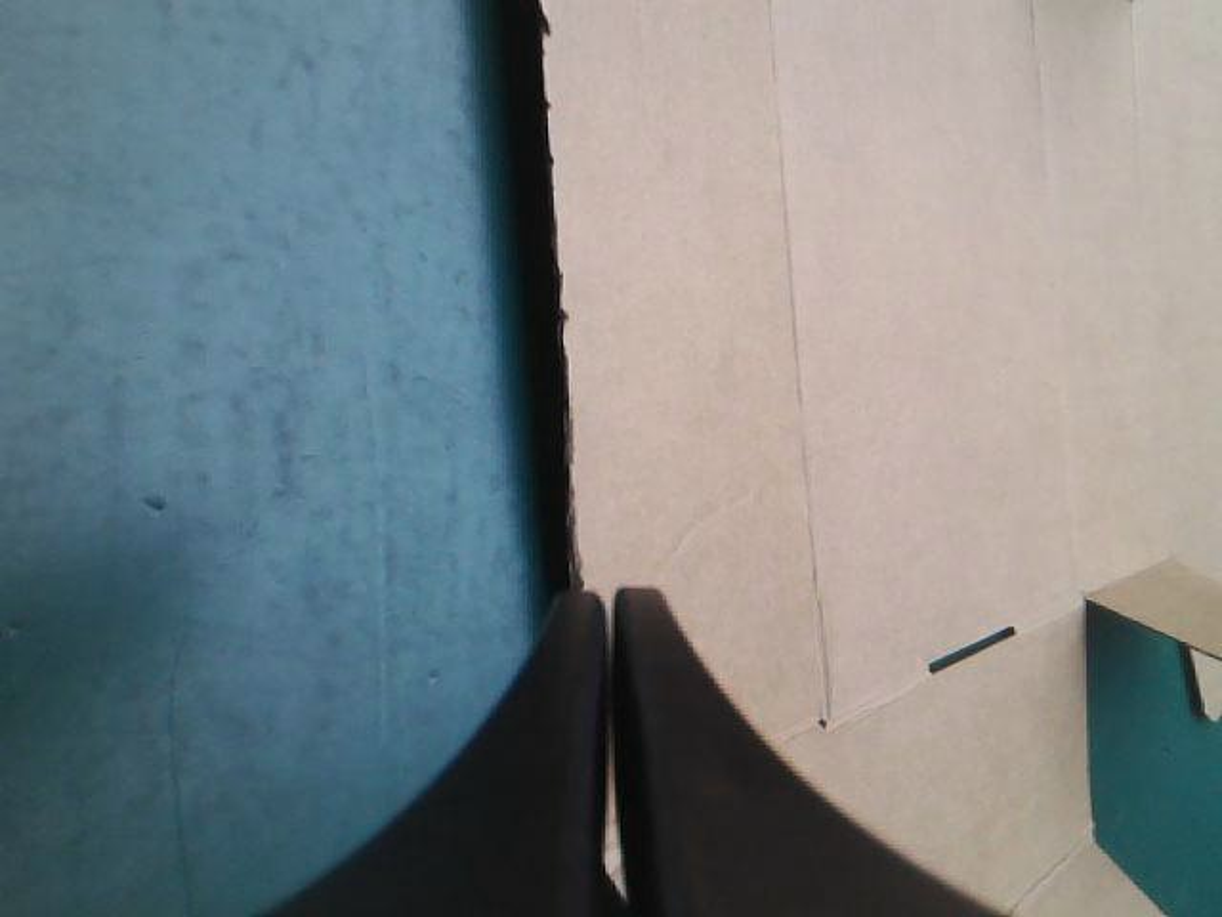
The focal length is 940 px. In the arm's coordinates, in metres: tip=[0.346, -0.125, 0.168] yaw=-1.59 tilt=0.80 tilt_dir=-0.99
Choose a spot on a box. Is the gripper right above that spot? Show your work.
Box: pixel (917, 344)
Going straight down, the gripper lands at: (305, 595)
Gap right in the picture ≈ 0.216 m
Gap up in the picture ≈ 0.063 m
Picture right, in the arm's axes = (cos(yaw), sin(yaw)) = (cos(-1.59), sin(-1.59)) = (-0.019, -1.000)
Picture up, in the arm's axes = (-sin(yaw), cos(yaw)) = (1.000, -0.019)
Move = gap right × picture right + gap up × picture up = 0.216 × (-0.019, -1.000) + 0.063 × (1.000, -0.019) = (0.059, -0.217) m
Target = tip + move = (0.346, -0.125) + (0.059, -0.217) = (0.405, -0.342) m
Length of the move = √(0.059² + (-0.217)²) = 0.225 m
Lined up (within 0.02 m)? 0.225 ≥ 0.02, so no
